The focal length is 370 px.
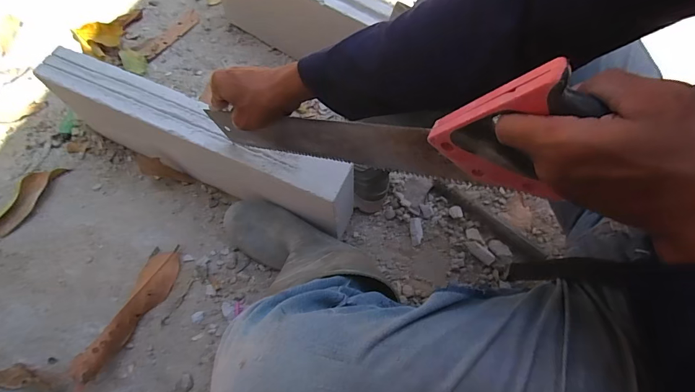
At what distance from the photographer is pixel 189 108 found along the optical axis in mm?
603

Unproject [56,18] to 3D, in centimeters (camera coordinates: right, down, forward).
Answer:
(-80.1, -48.8, 100.8)

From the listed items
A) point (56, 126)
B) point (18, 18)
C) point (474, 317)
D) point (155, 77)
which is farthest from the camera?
point (18, 18)

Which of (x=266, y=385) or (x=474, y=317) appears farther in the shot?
(x=474, y=317)

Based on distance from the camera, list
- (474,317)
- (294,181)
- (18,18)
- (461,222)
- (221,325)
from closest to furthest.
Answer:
(474,317)
(294,181)
(221,325)
(461,222)
(18,18)

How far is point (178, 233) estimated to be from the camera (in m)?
0.699

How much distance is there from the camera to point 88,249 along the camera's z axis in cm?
68.8

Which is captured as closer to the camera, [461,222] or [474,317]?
[474,317]

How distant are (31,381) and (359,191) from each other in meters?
0.608

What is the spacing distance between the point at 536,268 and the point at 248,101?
386mm

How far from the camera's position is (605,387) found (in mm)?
267

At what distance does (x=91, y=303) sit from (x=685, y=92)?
81.0 centimetres

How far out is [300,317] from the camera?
24.0 centimetres

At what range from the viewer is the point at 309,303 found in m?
0.276

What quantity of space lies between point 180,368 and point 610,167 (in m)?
0.648

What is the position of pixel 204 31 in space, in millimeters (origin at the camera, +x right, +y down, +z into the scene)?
(-385, -440, 985)

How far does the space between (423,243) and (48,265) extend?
2.300ft

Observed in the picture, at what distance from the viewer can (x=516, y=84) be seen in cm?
24.0

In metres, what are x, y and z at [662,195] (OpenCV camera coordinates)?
(0.167, 0.000, 0.194)

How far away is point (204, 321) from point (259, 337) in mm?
457

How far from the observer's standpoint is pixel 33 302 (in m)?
0.645

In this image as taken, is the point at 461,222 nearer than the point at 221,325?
No

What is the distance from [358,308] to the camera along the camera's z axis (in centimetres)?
27.0
